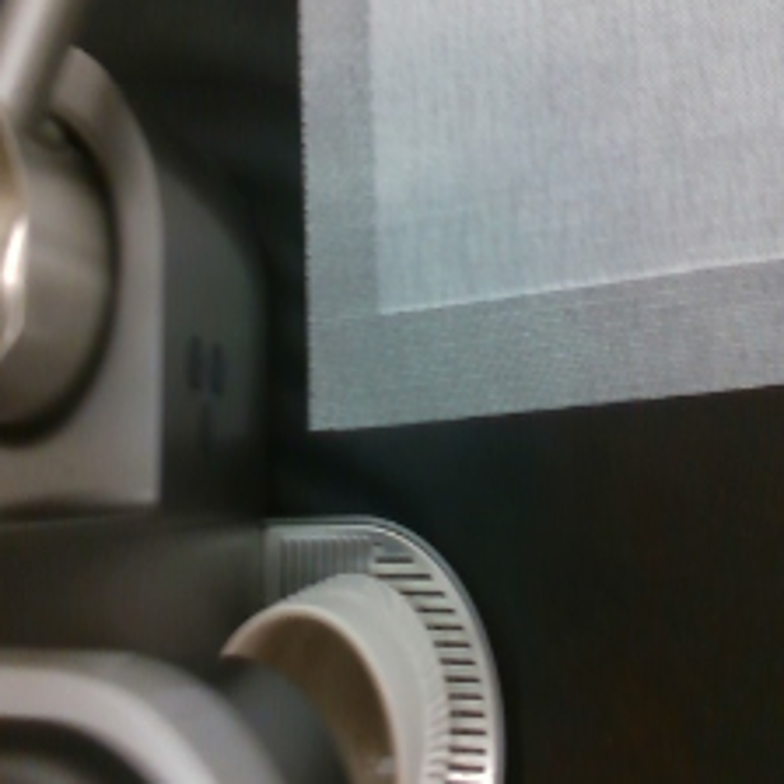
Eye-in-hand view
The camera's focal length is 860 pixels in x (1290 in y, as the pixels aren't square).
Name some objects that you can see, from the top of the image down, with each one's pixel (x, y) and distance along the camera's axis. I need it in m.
white cloth napkin: [516, 204], 0.464 m
silver coffee machine: [131, 292], 0.361 m
white cup: [355, 645], 0.354 m

